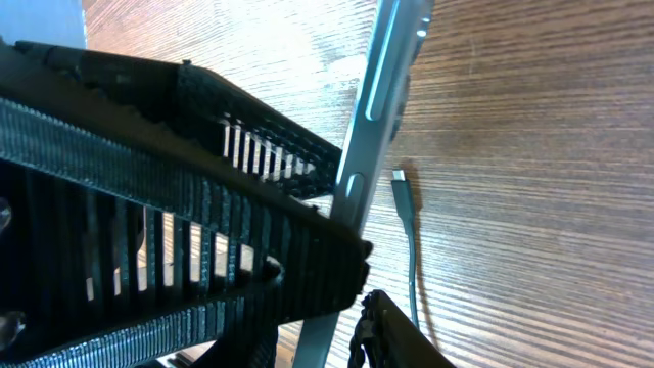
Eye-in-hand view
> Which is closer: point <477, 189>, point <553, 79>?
Point <553, 79>
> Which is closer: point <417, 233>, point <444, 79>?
Point <444, 79>
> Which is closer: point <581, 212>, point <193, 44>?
Point <581, 212>
